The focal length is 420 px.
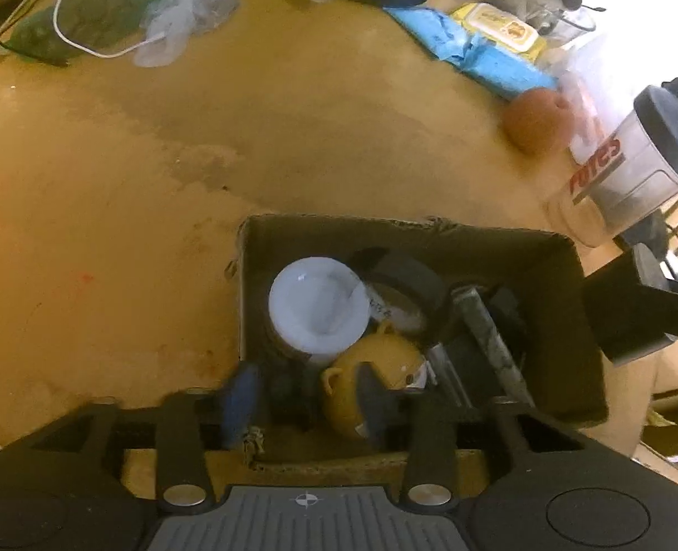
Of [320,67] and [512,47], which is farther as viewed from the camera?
[512,47]

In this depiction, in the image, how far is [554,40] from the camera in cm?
48.2

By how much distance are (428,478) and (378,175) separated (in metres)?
0.301

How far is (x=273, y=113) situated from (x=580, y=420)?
343 millimetres

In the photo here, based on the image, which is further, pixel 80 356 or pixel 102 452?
pixel 80 356

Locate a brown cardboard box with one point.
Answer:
(576, 308)

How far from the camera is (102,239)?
0.857 feet

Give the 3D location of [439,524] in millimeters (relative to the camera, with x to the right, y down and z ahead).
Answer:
(16, 38, 54)

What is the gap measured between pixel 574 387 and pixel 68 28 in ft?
1.763

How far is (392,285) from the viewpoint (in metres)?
0.224

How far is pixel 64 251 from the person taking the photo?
0.250 metres

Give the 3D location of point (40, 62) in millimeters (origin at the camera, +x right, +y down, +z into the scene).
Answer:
(-308, -228, 308)

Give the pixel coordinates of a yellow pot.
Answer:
(382, 358)

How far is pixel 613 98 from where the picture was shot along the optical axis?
1.154ft

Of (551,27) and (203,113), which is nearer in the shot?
(203,113)

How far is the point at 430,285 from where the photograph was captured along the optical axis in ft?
0.741

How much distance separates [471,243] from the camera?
0.267 meters

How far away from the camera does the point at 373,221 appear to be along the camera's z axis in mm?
230

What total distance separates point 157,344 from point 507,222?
30.9cm

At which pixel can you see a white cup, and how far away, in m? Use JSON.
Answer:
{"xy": [318, 305], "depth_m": 0.214}
